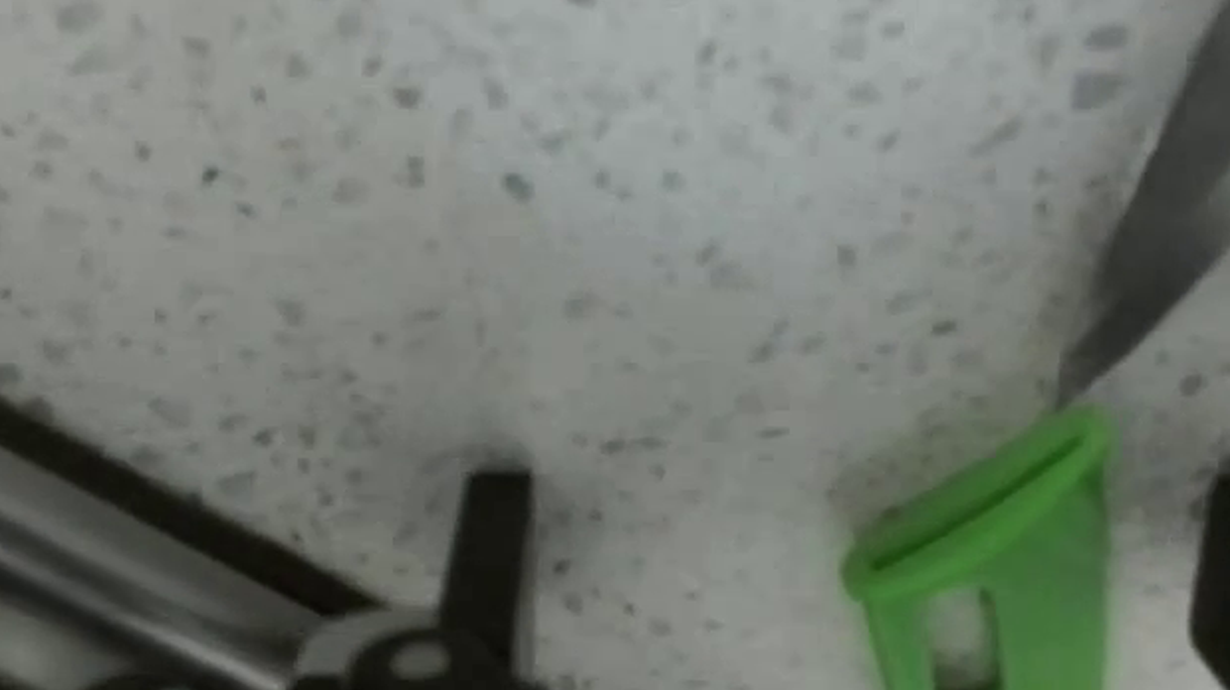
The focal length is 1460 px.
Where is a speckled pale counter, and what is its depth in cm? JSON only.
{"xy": [306, 62], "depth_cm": 12.7}
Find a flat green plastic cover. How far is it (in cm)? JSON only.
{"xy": [1052, 657], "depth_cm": 17.0}
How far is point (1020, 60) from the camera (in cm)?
12.8
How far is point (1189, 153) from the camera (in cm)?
13.1
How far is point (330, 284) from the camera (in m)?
0.142
